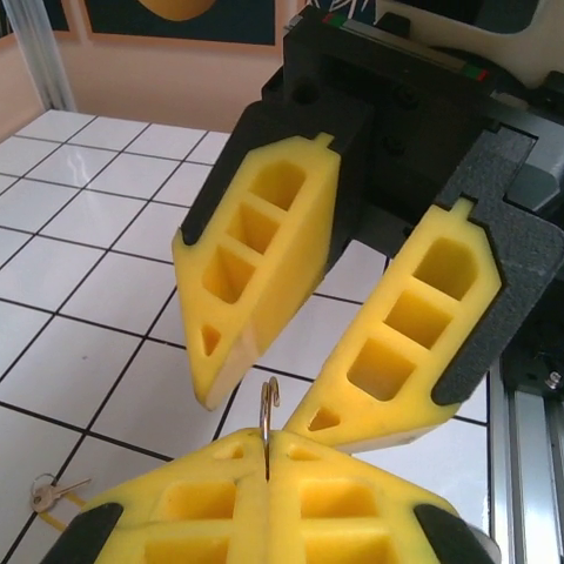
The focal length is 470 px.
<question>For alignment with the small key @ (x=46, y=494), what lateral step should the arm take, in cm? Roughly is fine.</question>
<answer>About 15 cm to the left, I think.</answer>
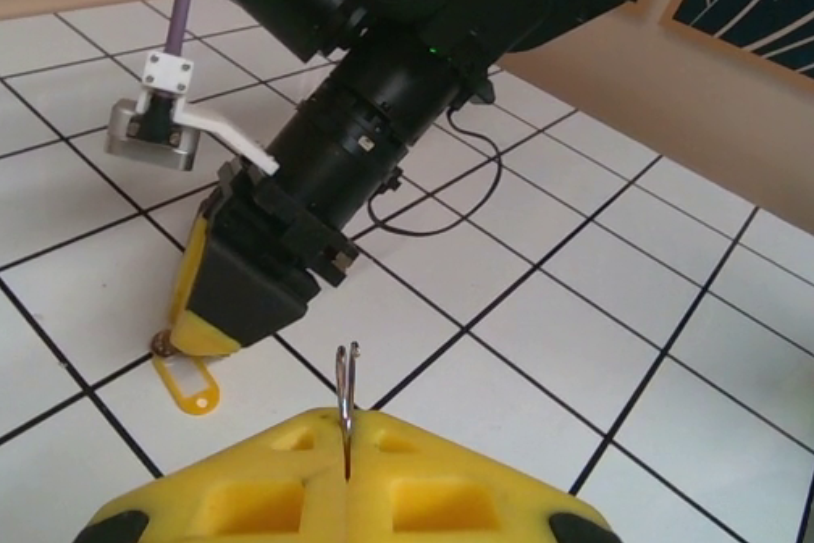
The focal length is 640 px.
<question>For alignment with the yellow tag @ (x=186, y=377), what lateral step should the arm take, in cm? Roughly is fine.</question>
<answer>About 8 cm to the left, I think.</answer>
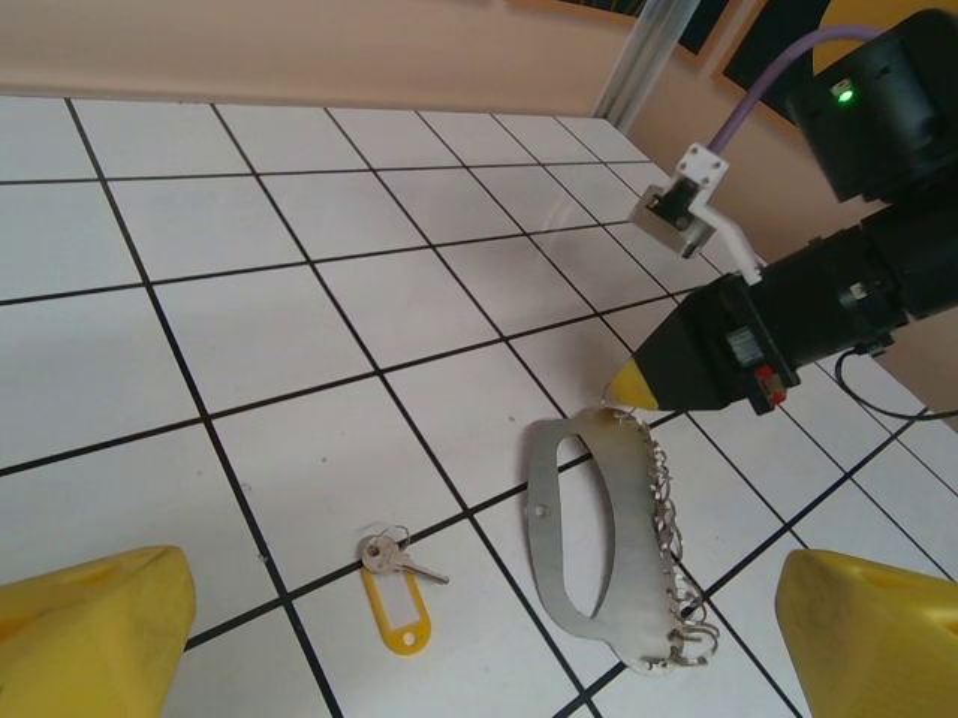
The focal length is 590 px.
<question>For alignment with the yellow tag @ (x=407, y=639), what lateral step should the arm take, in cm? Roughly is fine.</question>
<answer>About 3 cm to the left, I think.</answer>
